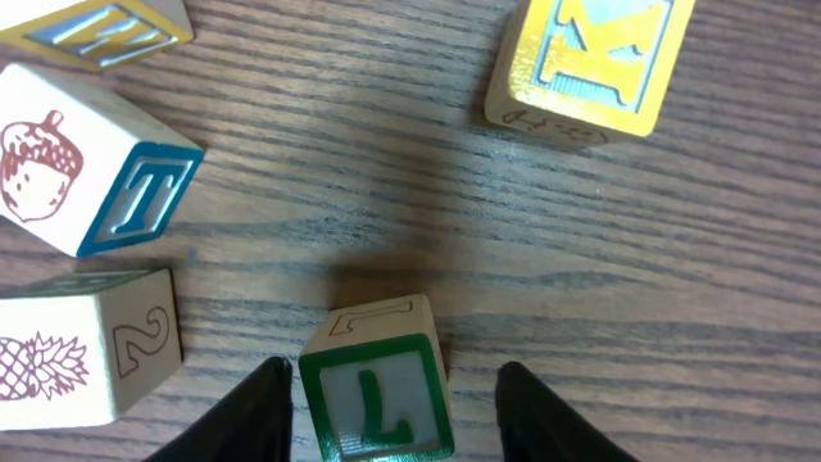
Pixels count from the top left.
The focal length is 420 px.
**Question:** Panning which way, right or left, would carry the yellow block at pixel x=588, y=51 out of view before it ever reaches the centre?
**Answer:** left

**Question:** After the wrist spins the camera half a turn around its viewing axis, where would the yellow block at pixel x=588, y=51 be relative to the blue-lettered block at pixel x=98, y=166: left or right?
**Answer:** left

**Question:** Moving the blue-lettered block at pixel x=98, y=166 away from the photo's centre by pushing: which side is the pusher on, right or left?
**Answer:** right

